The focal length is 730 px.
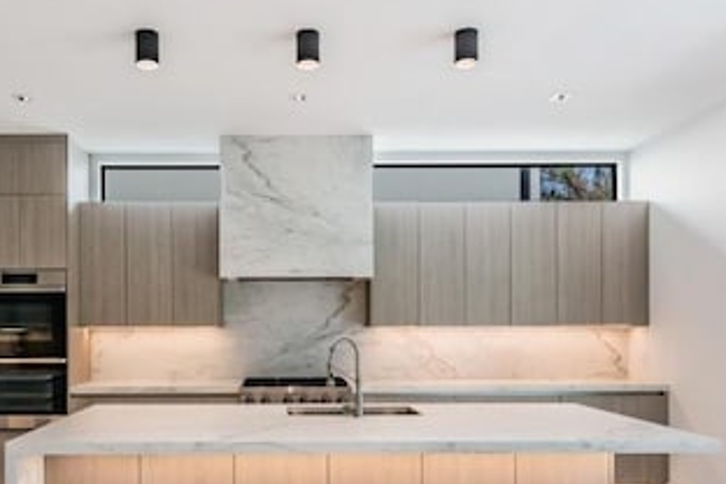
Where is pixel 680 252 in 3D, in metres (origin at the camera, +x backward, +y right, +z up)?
(-5.65, 2.29, -0.11)

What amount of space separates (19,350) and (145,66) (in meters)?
2.76

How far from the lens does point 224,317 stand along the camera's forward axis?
5863 mm

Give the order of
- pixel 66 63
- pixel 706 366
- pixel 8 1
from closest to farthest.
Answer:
1. pixel 8 1
2. pixel 66 63
3. pixel 706 366

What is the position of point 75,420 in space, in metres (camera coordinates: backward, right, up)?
(-3.22, -1.34, -0.83)

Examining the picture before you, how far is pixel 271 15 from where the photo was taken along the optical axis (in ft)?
11.6

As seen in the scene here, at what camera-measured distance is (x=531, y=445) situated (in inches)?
112

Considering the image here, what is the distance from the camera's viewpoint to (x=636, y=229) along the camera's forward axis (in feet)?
20.1

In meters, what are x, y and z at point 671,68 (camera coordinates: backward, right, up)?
(-4.50, 1.71, 0.95)

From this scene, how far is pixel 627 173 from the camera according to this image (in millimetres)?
6554

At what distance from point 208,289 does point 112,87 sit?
5.96 ft

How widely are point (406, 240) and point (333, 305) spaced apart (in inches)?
31.5

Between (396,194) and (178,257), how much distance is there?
6.36ft

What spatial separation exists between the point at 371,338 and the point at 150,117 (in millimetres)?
2492

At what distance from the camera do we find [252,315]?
5.97m

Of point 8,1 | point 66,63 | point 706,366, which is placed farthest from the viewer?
point 706,366

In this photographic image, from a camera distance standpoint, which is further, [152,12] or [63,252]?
[63,252]

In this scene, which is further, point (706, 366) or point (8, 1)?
point (706, 366)

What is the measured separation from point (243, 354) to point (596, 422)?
132 inches

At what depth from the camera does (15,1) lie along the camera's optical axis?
3.27 metres

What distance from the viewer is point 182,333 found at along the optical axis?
594 centimetres

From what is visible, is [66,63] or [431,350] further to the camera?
[431,350]

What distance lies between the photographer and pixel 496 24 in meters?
3.73
